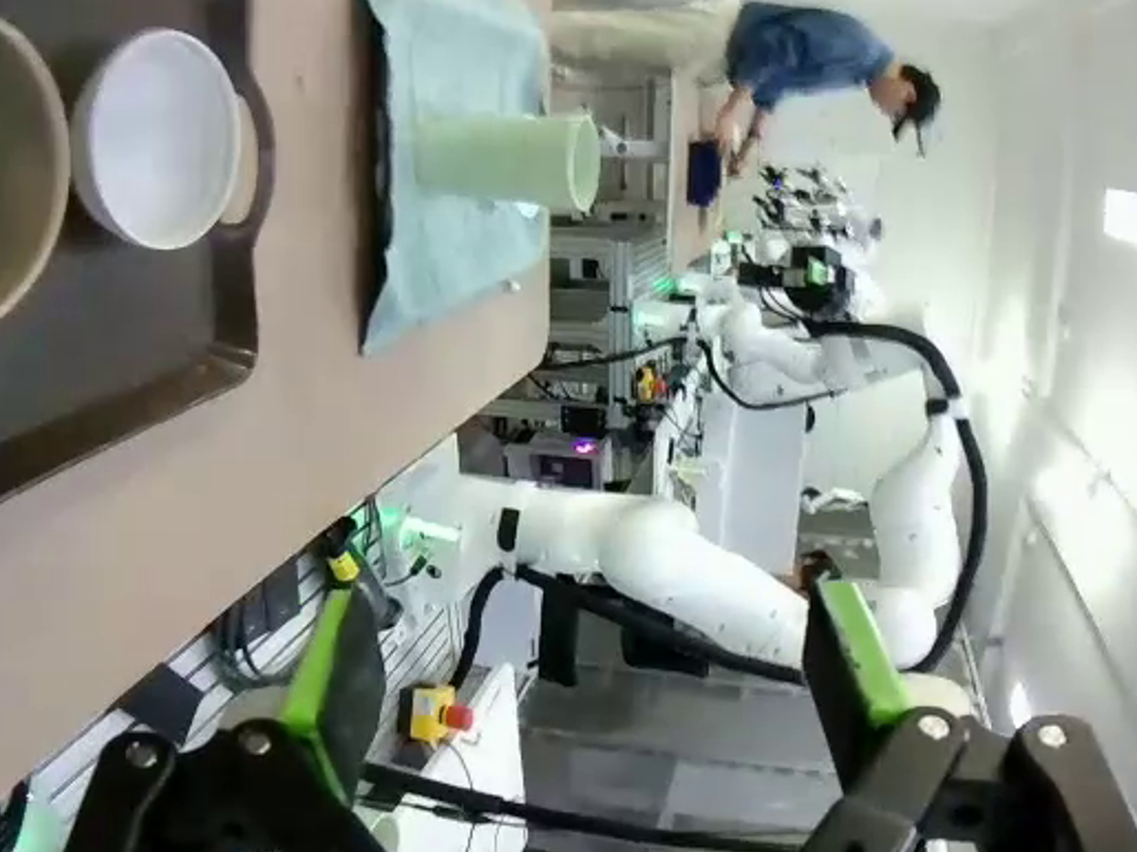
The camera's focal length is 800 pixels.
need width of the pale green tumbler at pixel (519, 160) approximately 2.9 inches
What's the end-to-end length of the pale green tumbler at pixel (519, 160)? approximately 6.7 inches
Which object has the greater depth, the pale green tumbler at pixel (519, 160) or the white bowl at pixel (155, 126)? the pale green tumbler
